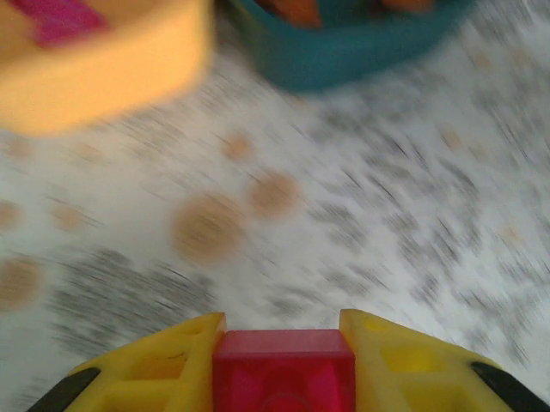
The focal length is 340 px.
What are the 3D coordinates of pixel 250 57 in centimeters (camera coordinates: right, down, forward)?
(-1.9, -10.1, 22.5)

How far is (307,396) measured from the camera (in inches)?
2.71

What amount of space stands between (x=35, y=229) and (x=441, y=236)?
22.9cm

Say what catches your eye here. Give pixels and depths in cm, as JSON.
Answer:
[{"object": "teal tray", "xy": [344, 60], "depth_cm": 17.5}, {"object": "pink brick", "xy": [283, 370], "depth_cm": 6.9}]

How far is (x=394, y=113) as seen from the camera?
0.707ft

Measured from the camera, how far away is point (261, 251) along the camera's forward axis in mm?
186

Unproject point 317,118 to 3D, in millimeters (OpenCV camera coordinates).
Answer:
(25, -56, 213)

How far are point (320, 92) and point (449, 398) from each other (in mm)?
180

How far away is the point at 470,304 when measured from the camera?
18.0 centimetres

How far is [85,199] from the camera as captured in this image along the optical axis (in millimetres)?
192

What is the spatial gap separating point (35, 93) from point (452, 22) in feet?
0.717

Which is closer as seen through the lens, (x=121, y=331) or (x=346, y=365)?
(x=346, y=365)

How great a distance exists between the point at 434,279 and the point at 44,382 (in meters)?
0.207

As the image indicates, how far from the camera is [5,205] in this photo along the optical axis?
189 mm

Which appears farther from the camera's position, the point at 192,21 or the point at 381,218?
the point at 381,218

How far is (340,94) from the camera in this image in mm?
218

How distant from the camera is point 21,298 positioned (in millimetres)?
174

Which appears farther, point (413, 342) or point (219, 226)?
point (219, 226)
